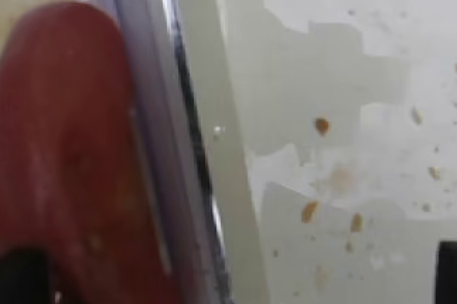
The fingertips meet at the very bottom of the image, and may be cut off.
How much should the hand move up or down, in its own frame, to line up with the red tomato slice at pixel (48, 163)?
It's 24 mm up.

Compared with the jaws, is the red tomato slice on the left or the right?
I'm going with left.

